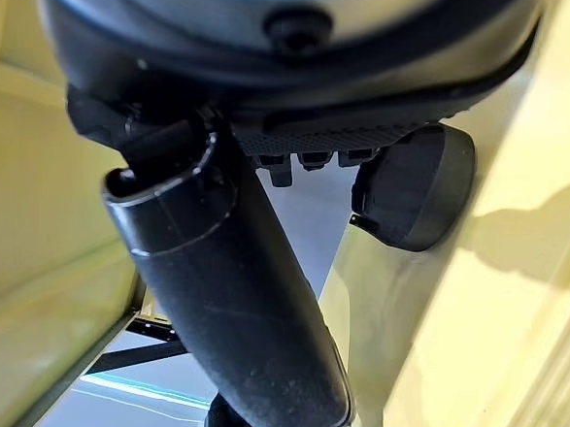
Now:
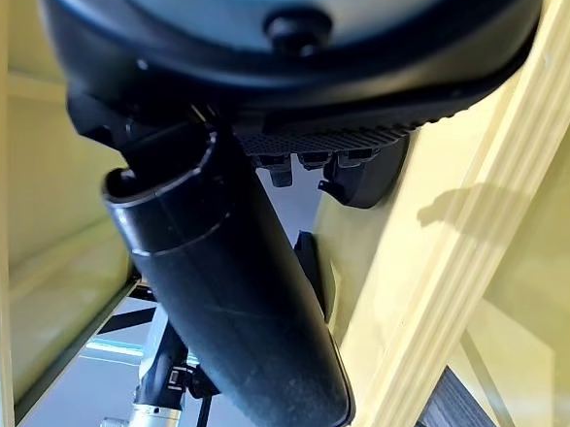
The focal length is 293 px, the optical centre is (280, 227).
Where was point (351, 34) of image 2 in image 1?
on the gripper
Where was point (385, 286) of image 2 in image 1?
[448, 354]
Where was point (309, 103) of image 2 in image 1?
on the gripper
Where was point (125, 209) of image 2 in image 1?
on the gripper
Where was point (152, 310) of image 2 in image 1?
[151, 347]
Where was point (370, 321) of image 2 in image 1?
[424, 398]
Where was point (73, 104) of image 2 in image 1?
on the gripper
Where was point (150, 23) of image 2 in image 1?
on the gripper
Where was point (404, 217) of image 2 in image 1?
[473, 268]
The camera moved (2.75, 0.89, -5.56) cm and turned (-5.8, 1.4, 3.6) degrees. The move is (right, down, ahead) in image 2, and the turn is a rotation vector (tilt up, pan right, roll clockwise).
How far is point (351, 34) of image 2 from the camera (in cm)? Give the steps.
In image 1: it moves with the camera, so can't triangulate
Depth by eye: about 5.1 cm
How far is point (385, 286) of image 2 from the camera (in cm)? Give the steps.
In image 1: (448, 354)
Lens distortion: small
Corrected for the turn = (448, 354) rotated by (5.8, -1.4, -3.6) degrees = (439, 309)
Disparity in x = 439 - 385 = 54 px
Pixels from centre = 439 - 280 = 159 px
Depth = (focal length * move right - pixels from centre * move ahead) / disparity = (293 * 2.75 - 159 * (-5.56)) / 54 = (805.75 - (-884.04)) / 54 = 1689.79 / 54 = 31.3 cm
